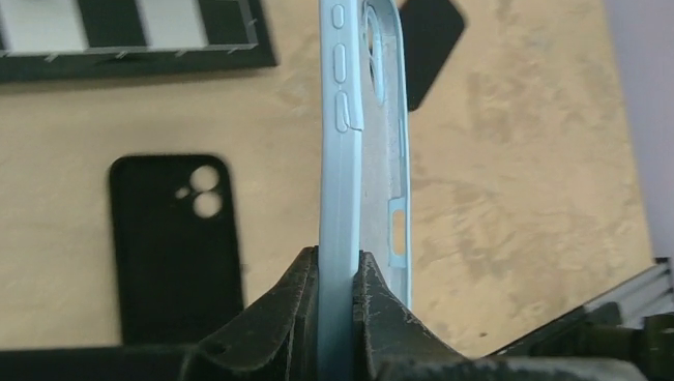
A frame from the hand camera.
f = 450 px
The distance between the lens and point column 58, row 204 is 261 millimetres.
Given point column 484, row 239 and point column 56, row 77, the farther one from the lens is point column 484, row 239.
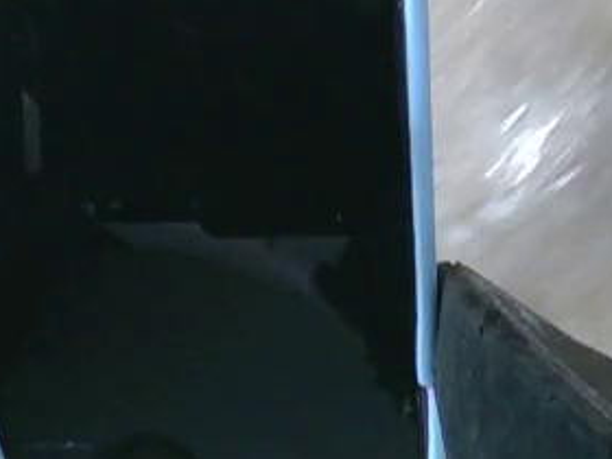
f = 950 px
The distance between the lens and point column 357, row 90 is 122 millimetres.
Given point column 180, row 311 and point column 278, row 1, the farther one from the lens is point column 180, row 311.
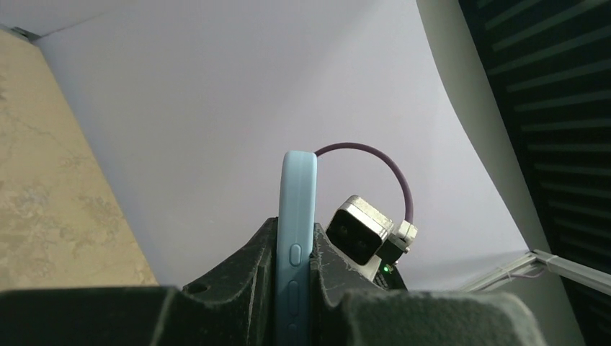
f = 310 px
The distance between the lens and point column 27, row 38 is 716 millimetres.
